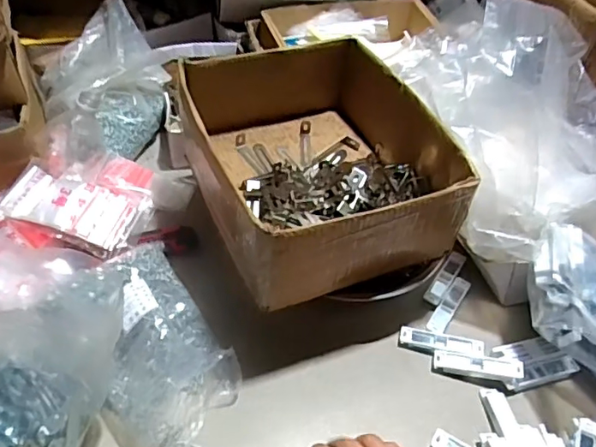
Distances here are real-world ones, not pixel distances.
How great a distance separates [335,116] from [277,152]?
112 millimetres

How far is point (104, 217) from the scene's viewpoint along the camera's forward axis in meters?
0.680

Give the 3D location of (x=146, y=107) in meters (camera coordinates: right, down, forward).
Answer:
(-0.226, -0.173, 0.818)

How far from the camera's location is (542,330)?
585 mm

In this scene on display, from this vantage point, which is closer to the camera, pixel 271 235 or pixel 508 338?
pixel 271 235

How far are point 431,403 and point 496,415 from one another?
0.219 feet

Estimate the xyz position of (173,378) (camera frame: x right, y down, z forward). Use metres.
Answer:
(-0.131, 0.163, 0.576)

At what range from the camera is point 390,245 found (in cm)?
57.5

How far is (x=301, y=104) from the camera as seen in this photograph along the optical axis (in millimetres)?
776

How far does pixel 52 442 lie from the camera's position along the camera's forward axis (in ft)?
1.557

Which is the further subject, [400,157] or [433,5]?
[433,5]

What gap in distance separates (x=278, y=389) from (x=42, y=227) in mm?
346

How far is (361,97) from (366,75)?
3.4 cm

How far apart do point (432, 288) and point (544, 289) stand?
0.148 meters

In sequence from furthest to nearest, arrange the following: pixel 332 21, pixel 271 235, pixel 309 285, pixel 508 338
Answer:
1. pixel 332 21
2. pixel 508 338
3. pixel 309 285
4. pixel 271 235

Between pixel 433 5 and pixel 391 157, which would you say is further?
pixel 433 5

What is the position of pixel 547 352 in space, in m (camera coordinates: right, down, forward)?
(0.282, 0.145, 0.619)

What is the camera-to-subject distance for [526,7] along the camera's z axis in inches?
23.37

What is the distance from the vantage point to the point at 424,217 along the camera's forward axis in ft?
1.839

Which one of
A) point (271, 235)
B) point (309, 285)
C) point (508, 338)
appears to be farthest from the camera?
point (508, 338)

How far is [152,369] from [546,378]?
0.432 m

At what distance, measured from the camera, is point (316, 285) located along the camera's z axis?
1.846 ft

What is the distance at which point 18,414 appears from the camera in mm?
485
